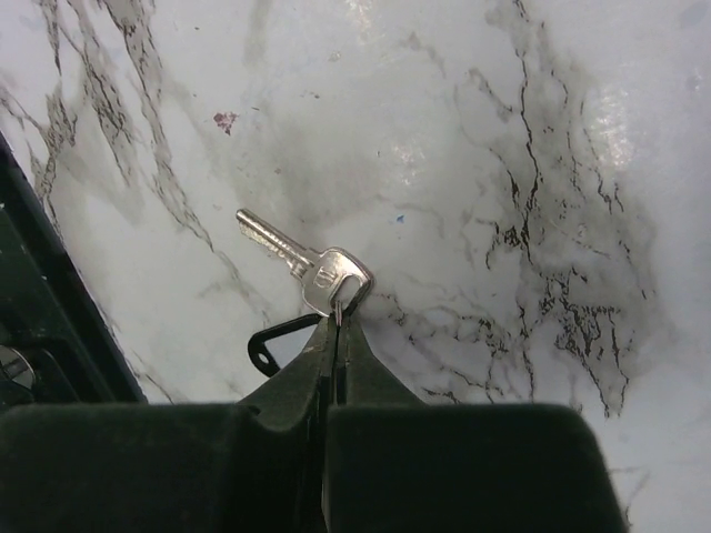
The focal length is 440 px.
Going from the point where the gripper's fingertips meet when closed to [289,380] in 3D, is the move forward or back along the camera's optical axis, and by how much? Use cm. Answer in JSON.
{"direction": "back", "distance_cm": 5.8}

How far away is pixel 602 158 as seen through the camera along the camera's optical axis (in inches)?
4.24

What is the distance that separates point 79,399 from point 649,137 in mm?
275

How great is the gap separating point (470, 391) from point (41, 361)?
222 millimetres

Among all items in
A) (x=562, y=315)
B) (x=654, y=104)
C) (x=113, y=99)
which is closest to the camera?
(x=654, y=104)

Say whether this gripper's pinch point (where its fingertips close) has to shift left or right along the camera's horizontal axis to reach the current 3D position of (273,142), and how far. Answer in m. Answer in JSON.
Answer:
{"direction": "left", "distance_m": 0.021}

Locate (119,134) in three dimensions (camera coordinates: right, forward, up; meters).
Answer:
(-0.087, 0.157, 0.049)

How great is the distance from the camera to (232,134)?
14.1cm

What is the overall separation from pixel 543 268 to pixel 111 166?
0.157 metres

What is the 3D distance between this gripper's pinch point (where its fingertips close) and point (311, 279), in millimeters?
19

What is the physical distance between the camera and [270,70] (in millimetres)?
128

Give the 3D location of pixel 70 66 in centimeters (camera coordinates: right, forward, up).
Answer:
(-10.1, 15.2, 7.2)

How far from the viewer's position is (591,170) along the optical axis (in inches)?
4.32

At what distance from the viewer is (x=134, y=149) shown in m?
0.157

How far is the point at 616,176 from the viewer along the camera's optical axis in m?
0.108

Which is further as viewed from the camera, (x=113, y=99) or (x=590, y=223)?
(x=113, y=99)

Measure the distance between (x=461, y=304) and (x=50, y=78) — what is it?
167 millimetres

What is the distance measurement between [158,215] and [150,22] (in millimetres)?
66

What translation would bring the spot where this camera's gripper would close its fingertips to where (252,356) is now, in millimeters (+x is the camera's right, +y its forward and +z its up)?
(-38, 31, -17)

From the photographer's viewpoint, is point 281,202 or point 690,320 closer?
point 690,320

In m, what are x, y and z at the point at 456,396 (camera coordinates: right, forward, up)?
(0.034, 0.153, -0.045)

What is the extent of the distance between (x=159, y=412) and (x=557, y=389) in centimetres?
13.4

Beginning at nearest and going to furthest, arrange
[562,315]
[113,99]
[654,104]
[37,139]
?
[654,104], [562,315], [113,99], [37,139]

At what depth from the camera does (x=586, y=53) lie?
100 millimetres

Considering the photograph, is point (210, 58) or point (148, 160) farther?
point (148, 160)

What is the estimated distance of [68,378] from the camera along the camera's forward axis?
0.230 m

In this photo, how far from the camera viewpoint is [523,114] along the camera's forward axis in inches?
4.32
